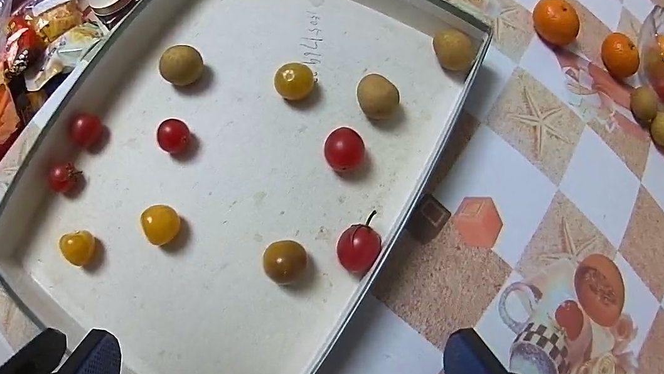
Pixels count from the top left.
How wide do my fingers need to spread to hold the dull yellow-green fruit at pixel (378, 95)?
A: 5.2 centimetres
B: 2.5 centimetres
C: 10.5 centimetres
B: 2.5 centimetres
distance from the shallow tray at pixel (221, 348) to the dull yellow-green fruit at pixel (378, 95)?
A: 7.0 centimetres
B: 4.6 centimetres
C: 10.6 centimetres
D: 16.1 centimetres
D: 16.1 centimetres
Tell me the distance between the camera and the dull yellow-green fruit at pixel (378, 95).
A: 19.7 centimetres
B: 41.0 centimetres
A: 19.7 centimetres
